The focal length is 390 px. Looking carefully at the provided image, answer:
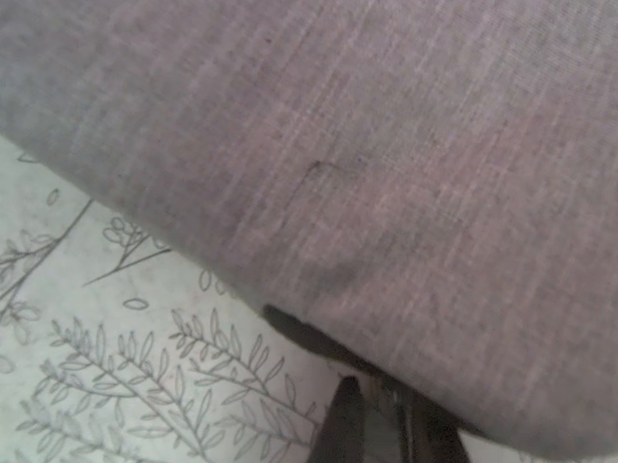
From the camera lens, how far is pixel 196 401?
0.11 metres

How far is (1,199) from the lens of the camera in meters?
0.12

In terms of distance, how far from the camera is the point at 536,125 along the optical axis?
0.07m

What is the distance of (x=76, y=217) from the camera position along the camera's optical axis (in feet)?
0.38

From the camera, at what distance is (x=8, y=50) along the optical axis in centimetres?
8.4

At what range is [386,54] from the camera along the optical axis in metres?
0.07

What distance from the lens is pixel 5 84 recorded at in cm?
8.6

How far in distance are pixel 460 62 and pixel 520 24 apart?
0.050ft

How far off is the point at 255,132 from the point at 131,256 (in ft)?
0.18

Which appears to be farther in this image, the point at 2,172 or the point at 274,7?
the point at 2,172

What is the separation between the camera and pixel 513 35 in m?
0.07

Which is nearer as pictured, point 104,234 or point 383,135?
point 383,135

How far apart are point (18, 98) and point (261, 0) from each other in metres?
0.05

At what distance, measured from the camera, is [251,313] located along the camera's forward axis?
11.0 cm

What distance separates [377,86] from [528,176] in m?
0.03

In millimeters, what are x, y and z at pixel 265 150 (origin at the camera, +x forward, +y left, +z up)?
(79, 8, 15)

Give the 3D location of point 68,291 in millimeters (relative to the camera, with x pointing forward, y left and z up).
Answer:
(116, 59, -13)

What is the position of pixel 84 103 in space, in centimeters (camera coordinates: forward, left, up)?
(8.4, 4.3, 2.4)

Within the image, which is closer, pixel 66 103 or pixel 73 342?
pixel 66 103

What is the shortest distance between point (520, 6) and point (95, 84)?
8.7 cm
